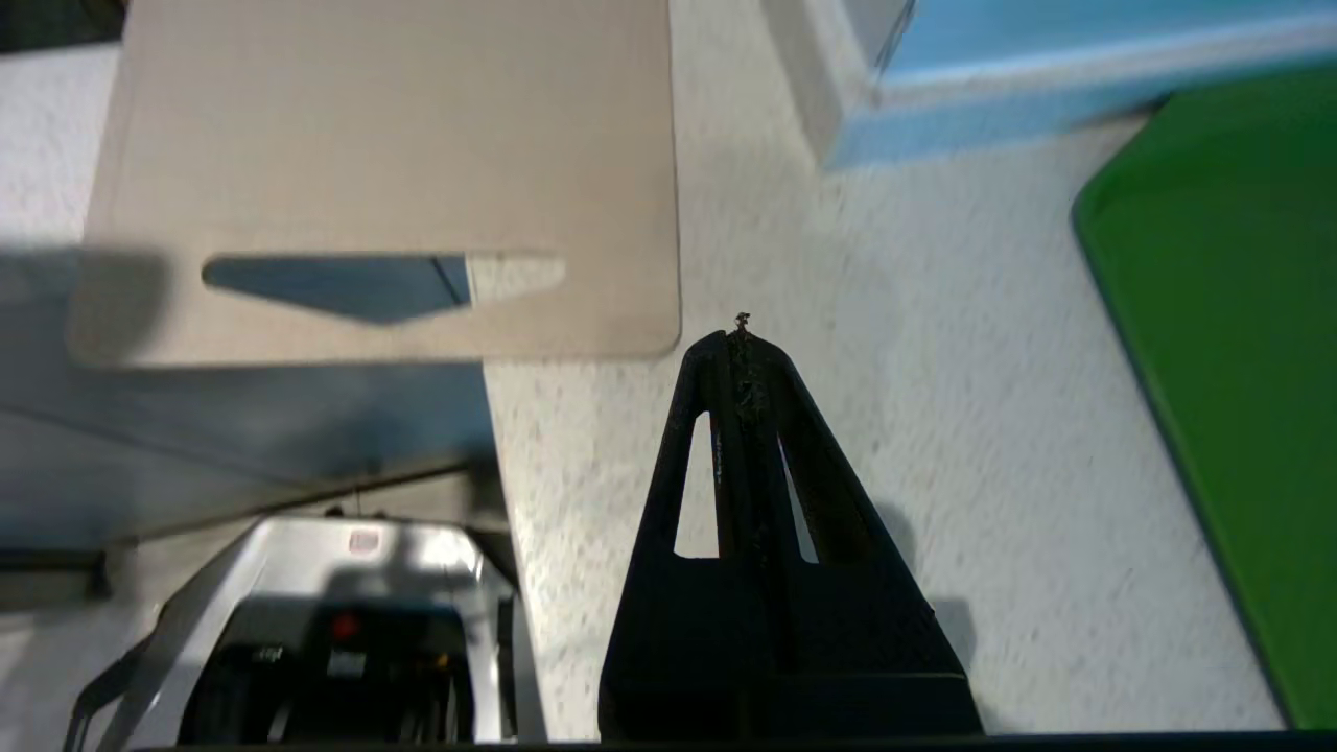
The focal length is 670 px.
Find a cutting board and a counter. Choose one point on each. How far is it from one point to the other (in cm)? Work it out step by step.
Cutting board: pixel (397, 147), depth ~ 30.2 cm
Counter: pixel (918, 418), depth ~ 29.3 cm
Offset in the image plane ~ 26.2 cm
Depth offset = 30.2 - 29.3 = 0.9 cm
Total distance = sqrt(offset in the image plane**2 + depth offset**2) = sqrt(26.2**2 + 0.9**2) = 26.2 cm
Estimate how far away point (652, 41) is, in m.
0.328
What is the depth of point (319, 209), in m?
0.291
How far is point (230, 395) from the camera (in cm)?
51.3
